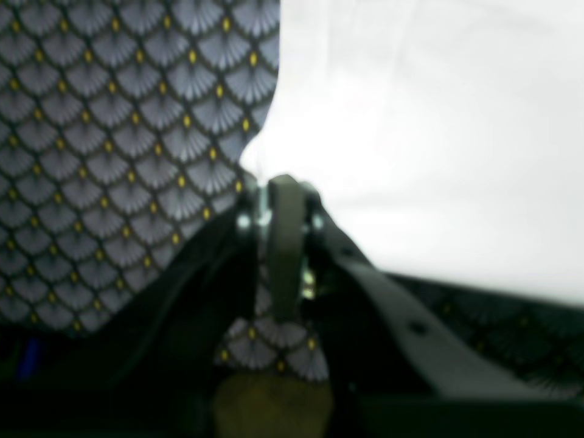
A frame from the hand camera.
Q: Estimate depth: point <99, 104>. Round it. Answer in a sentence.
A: I'd say 9 inches.
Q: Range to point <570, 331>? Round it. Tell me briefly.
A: About 8 inches from the camera.
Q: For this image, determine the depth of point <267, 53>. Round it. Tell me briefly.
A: Depth: 8 inches.
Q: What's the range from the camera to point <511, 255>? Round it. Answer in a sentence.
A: I'd say 7 inches.
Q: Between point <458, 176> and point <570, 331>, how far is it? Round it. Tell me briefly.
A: Looks like 4 inches.
